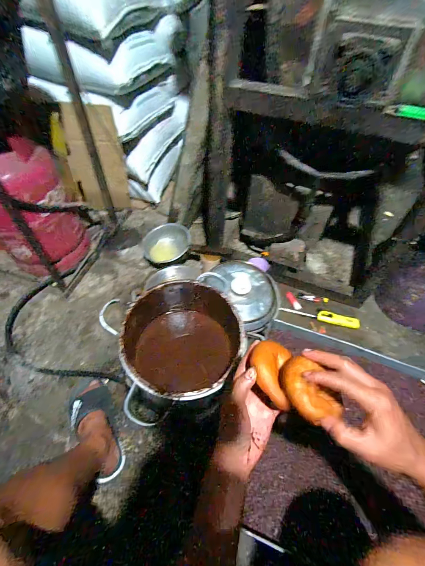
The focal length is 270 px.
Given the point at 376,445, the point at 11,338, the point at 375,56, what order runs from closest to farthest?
the point at 376,445 < the point at 375,56 < the point at 11,338

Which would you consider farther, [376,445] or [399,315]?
[399,315]

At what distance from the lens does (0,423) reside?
0.759m

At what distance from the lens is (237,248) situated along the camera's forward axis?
1157mm

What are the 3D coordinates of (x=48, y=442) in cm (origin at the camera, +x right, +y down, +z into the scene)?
(-43.2, 42.0, 71.6)

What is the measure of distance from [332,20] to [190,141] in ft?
1.465

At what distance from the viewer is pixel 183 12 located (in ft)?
3.656

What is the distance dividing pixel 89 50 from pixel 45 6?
0.131 metres

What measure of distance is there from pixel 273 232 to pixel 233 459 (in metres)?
0.869

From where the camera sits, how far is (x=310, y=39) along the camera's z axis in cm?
64.7

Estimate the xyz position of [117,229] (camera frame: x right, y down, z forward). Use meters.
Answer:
(-0.429, -0.244, 1.229)

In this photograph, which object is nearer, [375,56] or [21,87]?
[375,56]

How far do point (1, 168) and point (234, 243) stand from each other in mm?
812

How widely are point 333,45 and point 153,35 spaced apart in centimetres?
74.4

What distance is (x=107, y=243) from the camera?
1.184 meters

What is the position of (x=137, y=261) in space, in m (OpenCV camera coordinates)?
(-0.303, -0.086, 1.099)

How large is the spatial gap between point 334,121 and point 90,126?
0.822 metres

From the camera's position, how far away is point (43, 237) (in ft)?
3.021

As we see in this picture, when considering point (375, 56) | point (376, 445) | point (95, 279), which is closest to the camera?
point (376, 445)

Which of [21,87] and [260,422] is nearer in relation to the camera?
[260,422]

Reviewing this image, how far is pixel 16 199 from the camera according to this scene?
31.72 inches

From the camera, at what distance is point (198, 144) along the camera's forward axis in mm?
860

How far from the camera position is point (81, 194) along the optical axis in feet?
3.438
